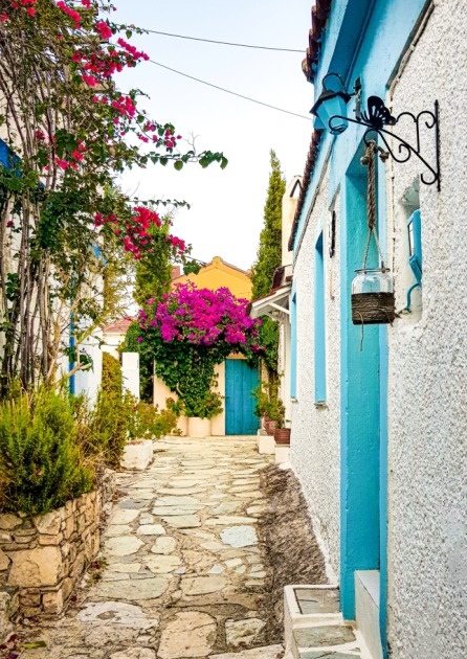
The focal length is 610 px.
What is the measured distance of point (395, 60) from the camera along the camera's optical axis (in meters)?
2.32

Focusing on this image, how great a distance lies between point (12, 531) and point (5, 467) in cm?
44

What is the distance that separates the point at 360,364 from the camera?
3.29m

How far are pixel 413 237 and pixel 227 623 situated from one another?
122 inches

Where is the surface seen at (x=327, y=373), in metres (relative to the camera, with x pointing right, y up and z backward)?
(0.66, -0.31, -4.31)

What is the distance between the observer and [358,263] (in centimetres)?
340

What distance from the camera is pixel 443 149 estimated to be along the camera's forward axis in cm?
173

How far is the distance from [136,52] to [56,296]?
2.29m

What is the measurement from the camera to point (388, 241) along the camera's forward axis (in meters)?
2.41

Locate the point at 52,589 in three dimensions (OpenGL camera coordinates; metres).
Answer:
(-1.22, -1.76, -4.11)

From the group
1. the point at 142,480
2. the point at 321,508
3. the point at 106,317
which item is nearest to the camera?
the point at 321,508

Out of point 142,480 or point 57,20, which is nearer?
point 57,20

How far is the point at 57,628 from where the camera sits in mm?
4007

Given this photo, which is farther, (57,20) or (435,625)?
(57,20)

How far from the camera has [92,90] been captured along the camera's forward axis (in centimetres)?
566

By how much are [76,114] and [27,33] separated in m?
0.74

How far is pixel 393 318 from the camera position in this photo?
2.24 metres

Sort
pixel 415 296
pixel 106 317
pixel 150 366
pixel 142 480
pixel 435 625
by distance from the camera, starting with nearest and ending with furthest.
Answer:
pixel 435 625 → pixel 415 296 → pixel 106 317 → pixel 142 480 → pixel 150 366

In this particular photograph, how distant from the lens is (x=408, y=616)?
1.99 metres

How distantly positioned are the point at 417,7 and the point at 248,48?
19.8ft

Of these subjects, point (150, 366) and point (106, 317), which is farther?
point (150, 366)

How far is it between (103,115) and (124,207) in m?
0.81

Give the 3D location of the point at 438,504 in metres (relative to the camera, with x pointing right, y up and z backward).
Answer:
(0.57, -0.49, -1.71)
